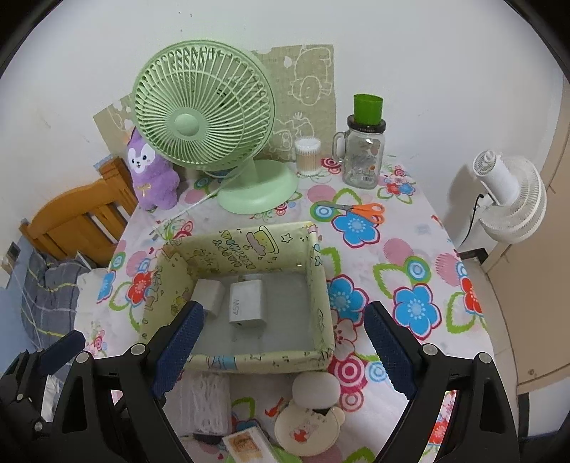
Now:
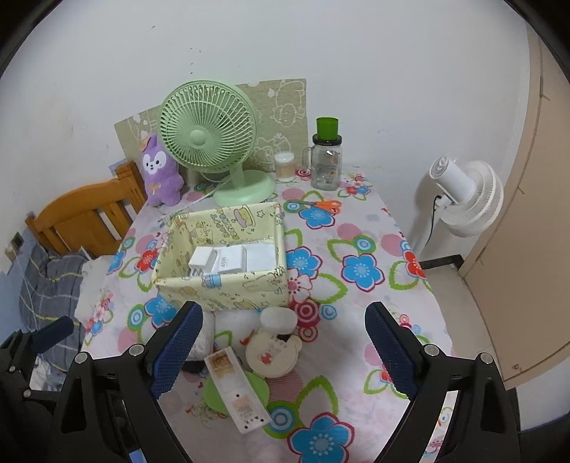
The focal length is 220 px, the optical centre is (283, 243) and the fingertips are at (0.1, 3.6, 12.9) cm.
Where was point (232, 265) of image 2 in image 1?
[249, 314]
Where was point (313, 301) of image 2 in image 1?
[358, 357]
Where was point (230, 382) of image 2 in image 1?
out of view
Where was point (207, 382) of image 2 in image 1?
[229, 458]
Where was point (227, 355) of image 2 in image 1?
[252, 439]
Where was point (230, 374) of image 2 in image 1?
[256, 459]
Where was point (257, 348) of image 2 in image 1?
[289, 423]
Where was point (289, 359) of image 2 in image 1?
[329, 436]
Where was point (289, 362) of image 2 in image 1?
[329, 439]
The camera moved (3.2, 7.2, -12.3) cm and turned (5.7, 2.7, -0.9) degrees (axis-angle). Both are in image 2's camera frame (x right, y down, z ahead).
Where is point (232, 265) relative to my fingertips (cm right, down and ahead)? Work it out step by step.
Match in image 1: (249, 314)
Lens distortion: small
Without the rotation = (249, 314) rotated by (-5.7, -2.7, 0.9) degrees = (235, 339)
Shift in y = 339 - 265 = 74 px
Pixels from centre = 339 - 243 = 96 px
Depth = (focal length * move down - pixels from centre * move ahead) / shift = (220 * 7.2 - 96 * (-12.3)) / 74 = (1584 - (-1180.8)) / 74 = 2764.8 / 74 = 37.4 cm
Right of the camera: about -8.8 cm
Down from the camera: about 3.7 cm
From the fingertips = (right, down, depth) - fingertips = (-8.8, 3.7, 37.4) - (0.1, 3.6, 12.9) = (-8.9, 0.1, 24.5) cm
Between the fingers? no
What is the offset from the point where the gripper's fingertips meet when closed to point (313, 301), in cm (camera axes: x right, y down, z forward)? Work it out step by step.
Match in image 1: (358, 357)
Lens distortion: too large to triangulate
Estimated depth: about 34.5 cm
Right of the camera = (x - centre x) * depth / focal length = (313 - 283) * 34.5 / 220 = 4.7 cm
Down from the camera = (y - centre y) * depth / focal length = (301 - 243) * 34.5 / 220 = 9.1 cm
From the fingertips = (right, down, depth) - fingertips = (4.7, 9.1, 34.5) - (0.1, 3.6, 12.9) = (4.6, 5.5, 21.6) cm
Between the fingers? no
